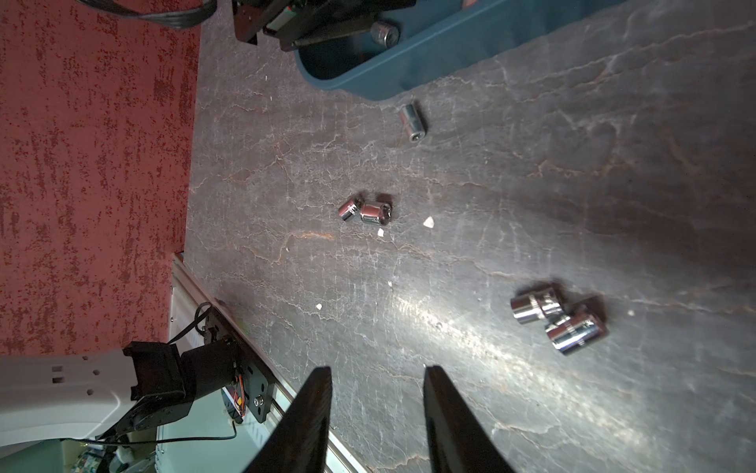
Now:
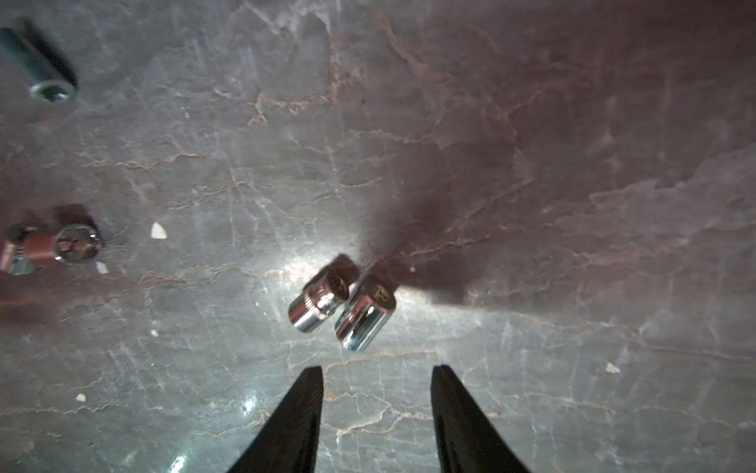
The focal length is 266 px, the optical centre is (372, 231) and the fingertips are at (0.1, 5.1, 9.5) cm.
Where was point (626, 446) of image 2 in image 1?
out of view
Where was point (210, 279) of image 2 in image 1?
[448, 262]
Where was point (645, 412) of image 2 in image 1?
out of view
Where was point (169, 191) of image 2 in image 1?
[449, 201]
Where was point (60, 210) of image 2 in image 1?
[377, 194]
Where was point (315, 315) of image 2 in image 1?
[537, 314]
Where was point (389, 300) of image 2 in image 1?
[602, 328]
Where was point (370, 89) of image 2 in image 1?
[639, 174]
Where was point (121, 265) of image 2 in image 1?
[393, 234]
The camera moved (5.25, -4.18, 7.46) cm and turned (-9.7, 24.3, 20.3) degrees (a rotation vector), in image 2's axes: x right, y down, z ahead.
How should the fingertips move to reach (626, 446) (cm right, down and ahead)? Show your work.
Same point in image 1: out of view, so can't triangulate
Depth by eye ≈ 12.7 cm
Right of the camera ≈ 12.2 cm
Down from the camera ≈ 9.6 cm
Offset = (right, down, depth) - fingertips = (12.2, 9.6, 12.7) - (0.1, 5.1, 9.5) = (12.1, 4.5, 3.2) cm
Between the fingers? no
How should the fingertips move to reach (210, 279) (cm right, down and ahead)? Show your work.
Same point in image 1: (448, 262)
Lens distortion: small
Corrected for the turn = (448, 262) rotated by (9.7, -24.3, -20.3) degrees = (333, 209)
Disparity in x = 333 - 210 = 123 px
Pixels from centre = 333 - 372 = -39 px
Depth = (focal length × move right - pixels from centre × move ahead) / disparity = (266 × 5.25 - (-39) × 7.46) / 123 = (1396.5 - (-290.94)) / 123 = 1687.44 / 123 = 13.7 cm
Right of the camera ≈ -8.4 cm
Down from the camera ≈ 2.3 cm
Offset = (right, down, depth) - fingertips = (-8.4, 2.3, 13.7) - (0.1, 5.1, 9.5) = (-8.5, -2.8, 4.2) cm
Between the fingers? no
